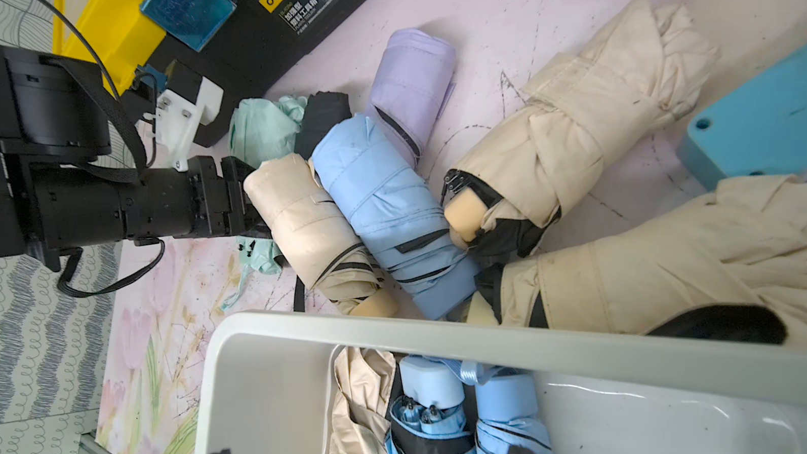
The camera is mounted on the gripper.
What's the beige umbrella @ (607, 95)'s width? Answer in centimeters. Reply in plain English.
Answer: That'd be about 7.1 centimeters.
